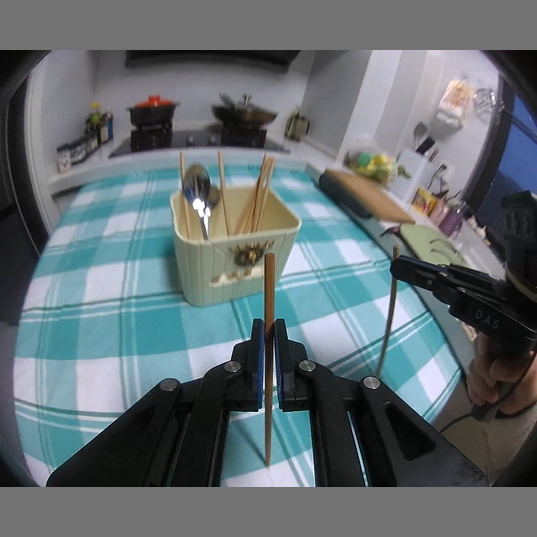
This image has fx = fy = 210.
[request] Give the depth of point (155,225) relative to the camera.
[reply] 396 mm.
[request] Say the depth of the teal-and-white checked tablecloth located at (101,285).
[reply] 269 mm.
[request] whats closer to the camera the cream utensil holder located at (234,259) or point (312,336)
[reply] The cream utensil holder located at (234,259).
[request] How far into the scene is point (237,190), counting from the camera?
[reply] 312 mm.
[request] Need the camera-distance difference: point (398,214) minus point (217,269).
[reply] 302 mm.
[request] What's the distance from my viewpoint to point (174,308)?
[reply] 283 mm.
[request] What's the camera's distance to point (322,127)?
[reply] 908 mm.
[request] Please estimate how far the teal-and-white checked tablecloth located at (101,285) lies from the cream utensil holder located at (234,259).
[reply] 246 mm.
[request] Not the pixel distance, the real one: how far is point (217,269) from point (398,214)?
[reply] 601 mm.
